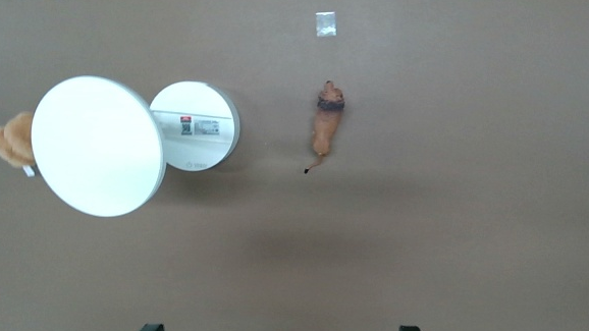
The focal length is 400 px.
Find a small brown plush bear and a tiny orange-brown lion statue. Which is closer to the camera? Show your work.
Small brown plush bear: pixel (13, 146), depth ≈ 53.6 cm
Tiny orange-brown lion statue: pixel (330, 105), depth ≈ 47.1 cm
Depths: 47.1 < 53.6
Answer: tiny orange-brown lion statue
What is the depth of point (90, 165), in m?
0.331
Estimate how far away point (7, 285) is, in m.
0.627
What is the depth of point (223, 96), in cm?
52.1
